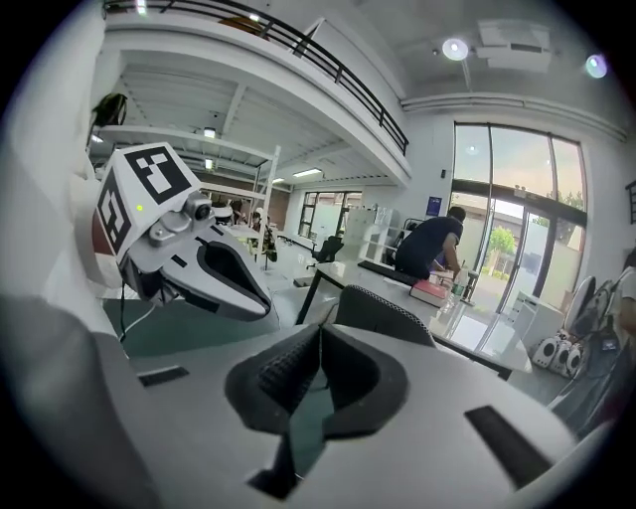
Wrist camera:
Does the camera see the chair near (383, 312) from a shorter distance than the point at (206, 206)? No.
